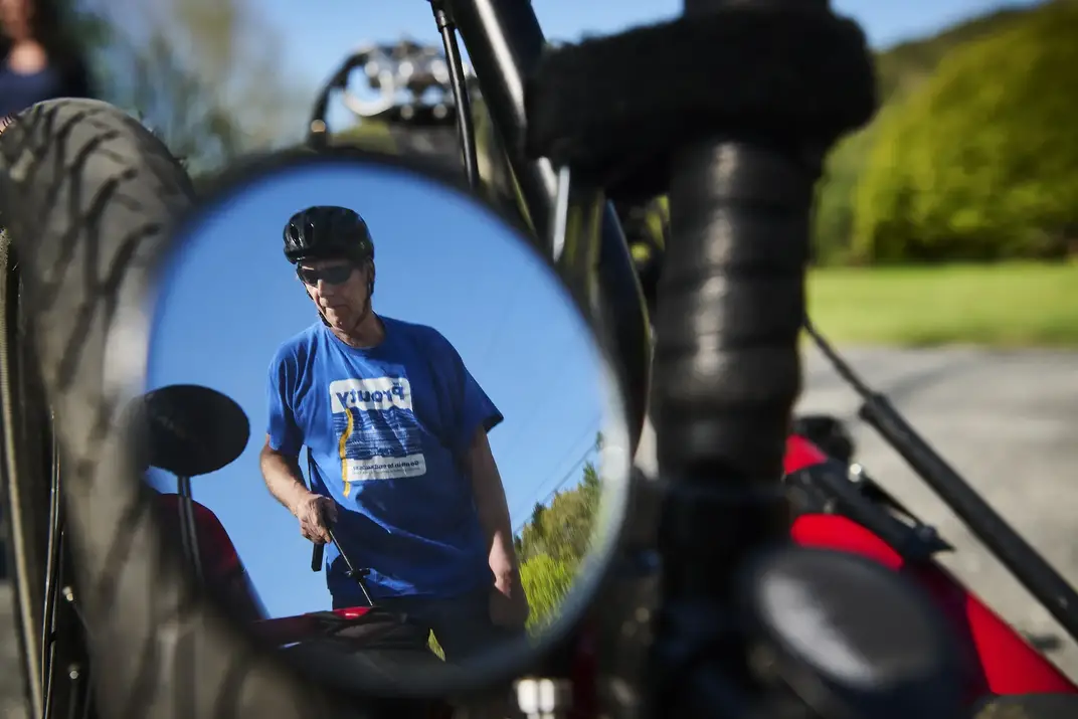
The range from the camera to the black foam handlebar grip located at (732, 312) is 17.7 inches.
